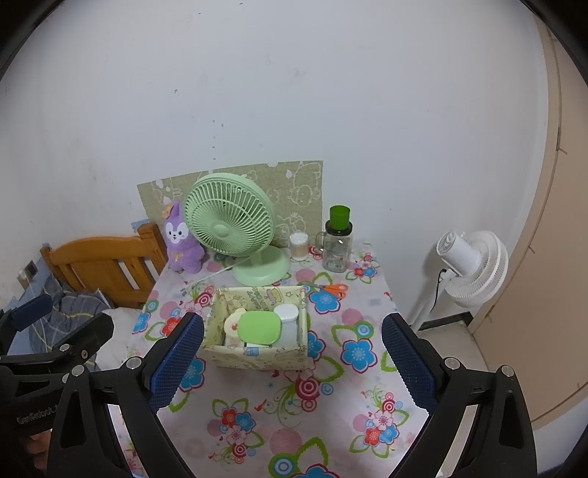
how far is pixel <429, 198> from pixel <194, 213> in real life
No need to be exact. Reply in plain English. Between pixel <194, 213> and pixel <429, 198>, the distance is 29 in.
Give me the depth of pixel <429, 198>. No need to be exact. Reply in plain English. From the lens, pixel <429, 198> is about 26 in away.
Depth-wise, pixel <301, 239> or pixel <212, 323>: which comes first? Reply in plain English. Measured from the camera, the closer of pixel <301, 239> and pixel <212, 323> is pixel <212, 323>.
